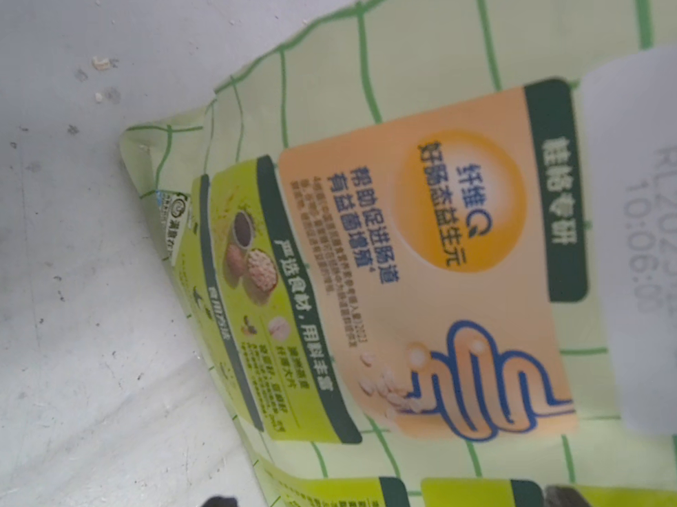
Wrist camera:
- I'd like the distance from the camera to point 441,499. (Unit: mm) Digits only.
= 117
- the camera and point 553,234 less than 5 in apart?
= yep
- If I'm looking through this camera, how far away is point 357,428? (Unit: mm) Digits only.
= 124
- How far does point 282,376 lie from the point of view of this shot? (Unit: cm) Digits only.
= 13.2
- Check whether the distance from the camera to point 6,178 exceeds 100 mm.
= yep
